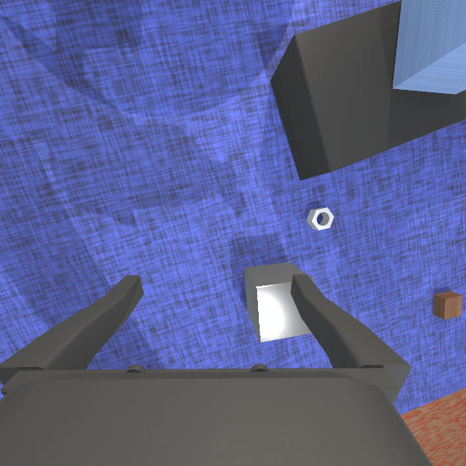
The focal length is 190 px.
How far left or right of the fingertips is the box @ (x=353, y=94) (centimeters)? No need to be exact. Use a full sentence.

The side-to-side move that centers the gripper on the box @ (x=353, y=94) is 9 centimeters right.

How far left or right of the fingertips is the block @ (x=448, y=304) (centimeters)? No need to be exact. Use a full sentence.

The side-to-side move that centers the gripper on the block @ (x=448, y=304) is 25 centimeters right.

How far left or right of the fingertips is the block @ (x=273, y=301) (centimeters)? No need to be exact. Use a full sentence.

The side-to-side move that centers the gripper on the block @ (x=273, y=301) is 4 centimeters right.

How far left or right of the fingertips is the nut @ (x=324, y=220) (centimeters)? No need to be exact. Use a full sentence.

The side-to-side move that centers the gripper on the nut @ (x=324, y=220) is 10 centimeters right.

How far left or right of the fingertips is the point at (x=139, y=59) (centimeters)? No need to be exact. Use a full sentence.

The side-to-side move that centers the gripper on the point at (x=139, y=59) is 6 centimeters left.

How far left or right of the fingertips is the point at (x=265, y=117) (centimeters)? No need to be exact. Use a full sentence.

The side-to-side move that centers the gripper on the point at (x=265, y=117) is 4 centimeters right.

